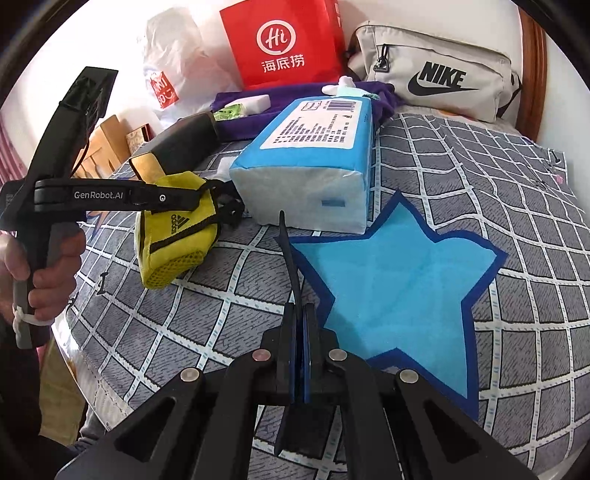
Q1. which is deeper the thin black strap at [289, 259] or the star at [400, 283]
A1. The thin black strap

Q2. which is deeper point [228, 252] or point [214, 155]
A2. Point [214, 155]

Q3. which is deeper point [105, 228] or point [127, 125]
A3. Point [127, 125]

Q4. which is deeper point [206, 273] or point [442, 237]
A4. Point [206, 273]

